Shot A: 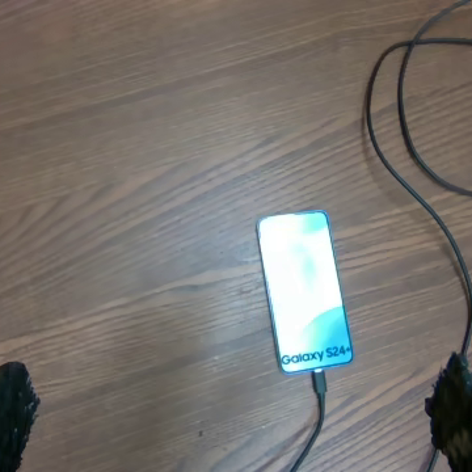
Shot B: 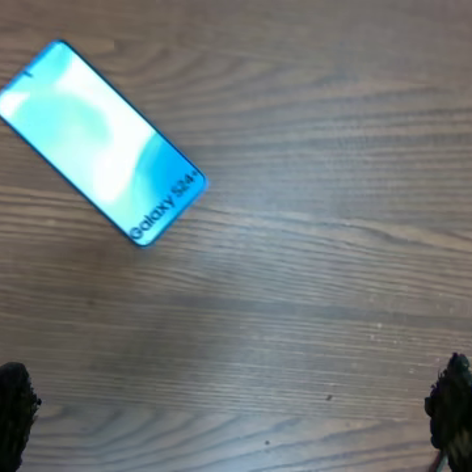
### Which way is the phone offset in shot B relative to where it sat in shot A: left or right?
Left

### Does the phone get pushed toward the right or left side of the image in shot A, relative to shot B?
Right

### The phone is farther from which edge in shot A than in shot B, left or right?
Left

